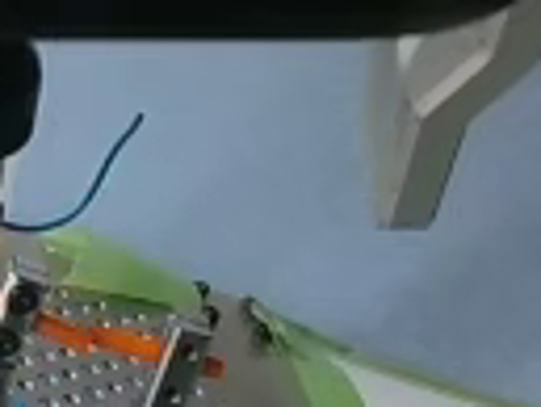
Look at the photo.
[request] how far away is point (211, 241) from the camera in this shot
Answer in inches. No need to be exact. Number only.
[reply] 31
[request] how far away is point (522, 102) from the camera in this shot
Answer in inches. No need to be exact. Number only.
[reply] 42
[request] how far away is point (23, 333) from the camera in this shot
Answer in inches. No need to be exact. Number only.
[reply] 7
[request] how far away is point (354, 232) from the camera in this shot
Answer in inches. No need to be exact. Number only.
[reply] 33
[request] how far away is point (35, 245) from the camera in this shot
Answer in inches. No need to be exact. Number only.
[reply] 25
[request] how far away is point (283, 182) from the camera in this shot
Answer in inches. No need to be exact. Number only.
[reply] 34
